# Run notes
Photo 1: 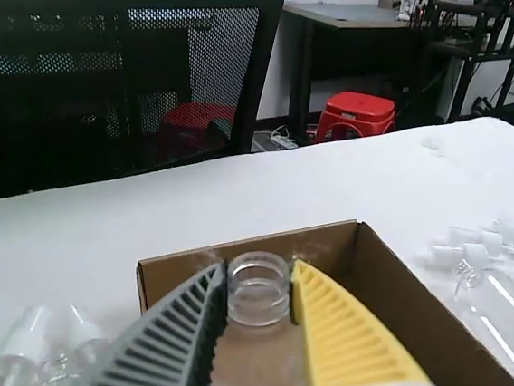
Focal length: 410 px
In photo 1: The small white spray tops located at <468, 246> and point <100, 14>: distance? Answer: Straight line: 43.2 centimeters.
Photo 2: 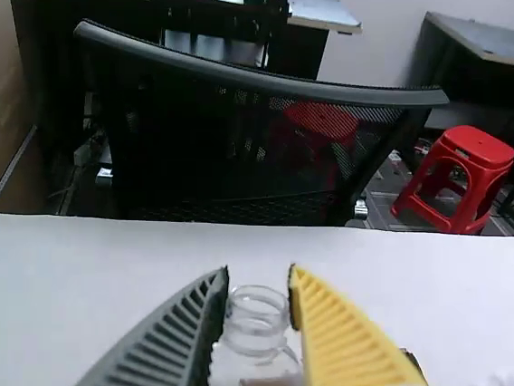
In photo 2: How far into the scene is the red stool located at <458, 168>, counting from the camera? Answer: The red stool located at <458, 168> sits about 190.3 centimeters away.
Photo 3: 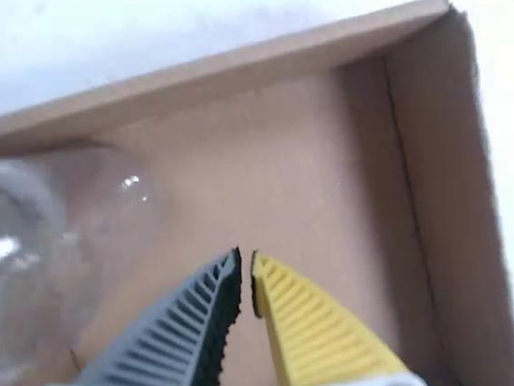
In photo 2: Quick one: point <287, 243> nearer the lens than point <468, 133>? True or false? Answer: true
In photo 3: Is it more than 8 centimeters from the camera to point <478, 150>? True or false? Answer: true
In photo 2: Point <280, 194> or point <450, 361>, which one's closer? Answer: Going with point <450, 361>.
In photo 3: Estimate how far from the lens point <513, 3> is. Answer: Roughly 17.7 centimeters.
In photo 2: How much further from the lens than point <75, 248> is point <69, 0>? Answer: Approximately 119.5 centimeters.
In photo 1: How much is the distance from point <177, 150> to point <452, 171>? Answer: Just about 39.6 centimeters.
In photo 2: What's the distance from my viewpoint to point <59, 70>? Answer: Point <59, 70> sits about 188.7 centimeters away.
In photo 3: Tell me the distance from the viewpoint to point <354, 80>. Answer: The depth is 17.0 centimeters.
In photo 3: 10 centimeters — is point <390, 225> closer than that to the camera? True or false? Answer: false
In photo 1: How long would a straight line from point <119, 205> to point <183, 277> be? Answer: Around 19.5 centimeters, point to point.
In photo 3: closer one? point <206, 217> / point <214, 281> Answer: Point <214, 281> is the nearer one.
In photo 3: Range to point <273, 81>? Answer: Point <273, 81> sits about 16.0 centimeters away.
